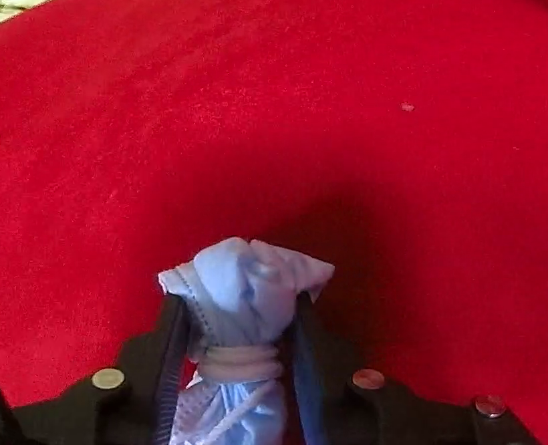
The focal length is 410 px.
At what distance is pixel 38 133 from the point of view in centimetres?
27.2

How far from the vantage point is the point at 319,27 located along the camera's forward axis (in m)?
0.189

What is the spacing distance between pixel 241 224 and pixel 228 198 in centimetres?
1.5

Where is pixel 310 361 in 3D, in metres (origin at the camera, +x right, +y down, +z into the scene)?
(0.009, 0.033, 0.093)

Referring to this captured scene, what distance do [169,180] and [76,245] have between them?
6.5 centimetres

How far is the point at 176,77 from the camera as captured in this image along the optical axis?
221mm

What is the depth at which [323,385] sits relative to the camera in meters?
0.084

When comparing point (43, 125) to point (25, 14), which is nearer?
point (43, 125)

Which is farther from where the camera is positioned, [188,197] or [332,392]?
[188,197]

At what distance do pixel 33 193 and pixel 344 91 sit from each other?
0.689ft

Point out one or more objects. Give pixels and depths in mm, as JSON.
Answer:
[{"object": "rolled pale blue face mask", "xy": [238, 364], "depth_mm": 104}]

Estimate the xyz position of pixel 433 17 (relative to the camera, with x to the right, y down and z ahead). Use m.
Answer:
(0.074, -0.090, 0.158)

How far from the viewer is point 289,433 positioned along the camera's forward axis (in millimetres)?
113

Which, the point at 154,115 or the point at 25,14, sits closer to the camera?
the point at 154,115

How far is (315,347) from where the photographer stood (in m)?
0.096

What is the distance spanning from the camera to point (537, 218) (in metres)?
0.111

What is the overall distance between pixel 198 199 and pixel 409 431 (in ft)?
0.432

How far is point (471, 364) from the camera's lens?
4.13 inches
